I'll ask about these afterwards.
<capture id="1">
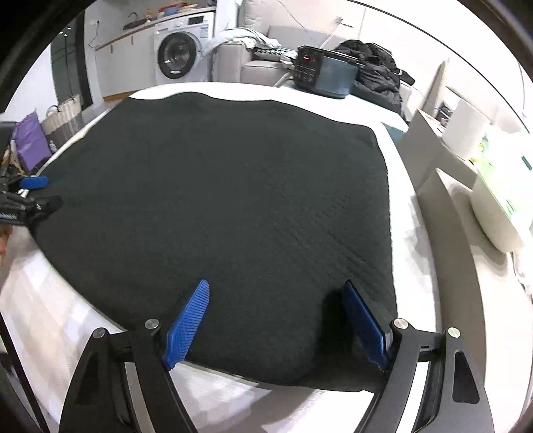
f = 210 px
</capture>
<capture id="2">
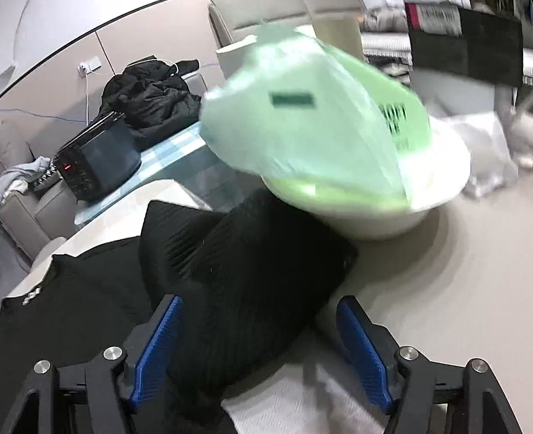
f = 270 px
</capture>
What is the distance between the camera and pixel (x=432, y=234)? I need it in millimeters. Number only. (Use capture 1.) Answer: 190
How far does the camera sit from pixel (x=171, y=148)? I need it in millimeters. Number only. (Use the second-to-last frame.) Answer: 205
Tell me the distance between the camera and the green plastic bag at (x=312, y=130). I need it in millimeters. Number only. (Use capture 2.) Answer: 87
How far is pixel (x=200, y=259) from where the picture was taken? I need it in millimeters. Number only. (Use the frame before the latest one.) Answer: 130
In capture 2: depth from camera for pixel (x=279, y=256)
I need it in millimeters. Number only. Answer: 156
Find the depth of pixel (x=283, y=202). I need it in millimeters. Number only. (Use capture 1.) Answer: 167
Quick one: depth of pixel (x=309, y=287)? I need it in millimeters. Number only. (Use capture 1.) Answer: 125
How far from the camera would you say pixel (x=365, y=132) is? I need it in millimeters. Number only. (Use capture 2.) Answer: 80
